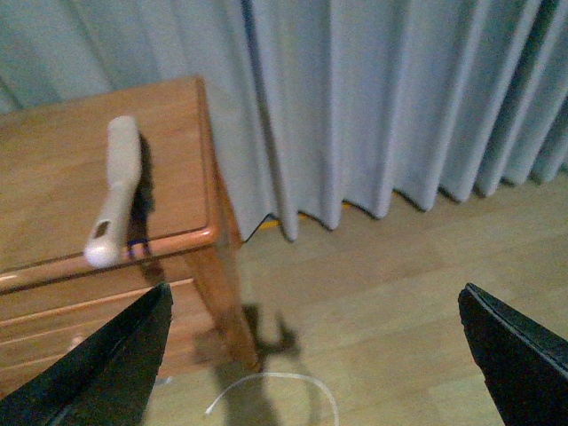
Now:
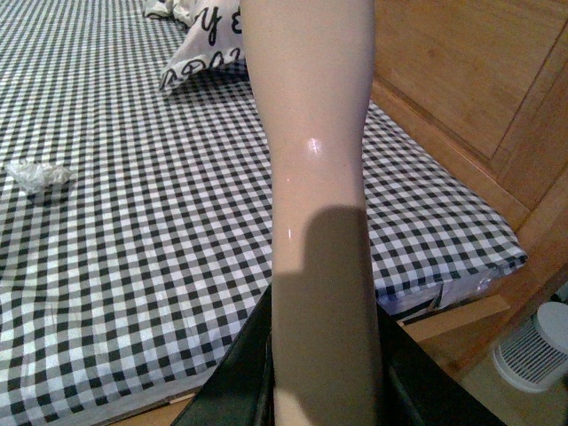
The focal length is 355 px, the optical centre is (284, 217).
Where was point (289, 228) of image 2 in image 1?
moved
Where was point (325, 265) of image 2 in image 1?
moved
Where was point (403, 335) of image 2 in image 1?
on the gripper
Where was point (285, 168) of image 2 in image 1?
moved
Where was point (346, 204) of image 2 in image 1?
moved
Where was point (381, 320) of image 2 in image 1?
on the gripper
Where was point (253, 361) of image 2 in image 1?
on the gripper
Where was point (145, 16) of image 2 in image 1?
out of view
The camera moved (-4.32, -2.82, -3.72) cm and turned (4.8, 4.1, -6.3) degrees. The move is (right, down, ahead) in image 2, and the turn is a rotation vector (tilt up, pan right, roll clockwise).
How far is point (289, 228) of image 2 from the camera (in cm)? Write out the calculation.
In image 1: it moved, so can't triangulate
Estimated depth ≈ 7.9 cm
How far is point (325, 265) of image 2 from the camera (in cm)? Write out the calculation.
In image 1: it moved, so can't triangulate
Estimated depth ≈ 7.4 cm
